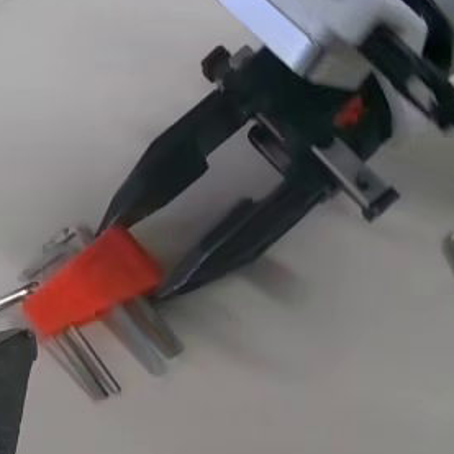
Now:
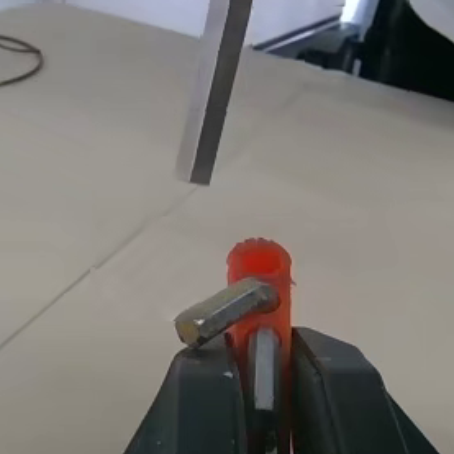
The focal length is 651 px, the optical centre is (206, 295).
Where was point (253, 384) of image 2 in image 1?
on the gripper
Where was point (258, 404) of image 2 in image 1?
on the gripper
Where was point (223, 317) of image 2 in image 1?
moved
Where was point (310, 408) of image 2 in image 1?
on the gripper
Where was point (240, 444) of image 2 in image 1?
on the gripper
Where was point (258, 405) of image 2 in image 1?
on the gripper
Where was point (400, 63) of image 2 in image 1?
out of view
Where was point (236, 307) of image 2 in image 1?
moved
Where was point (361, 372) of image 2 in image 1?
on the gripper
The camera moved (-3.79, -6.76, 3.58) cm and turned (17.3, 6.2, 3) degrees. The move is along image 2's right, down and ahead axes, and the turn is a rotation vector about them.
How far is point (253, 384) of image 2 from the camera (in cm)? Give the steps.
In image 1: it moves with the camera, so can't triangulate
Estimated depth: about 8.3 cm
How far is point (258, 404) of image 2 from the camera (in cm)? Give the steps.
In image 1: it moves with the camera, so can't triangulate
Estimated depth: about 8.0 cm
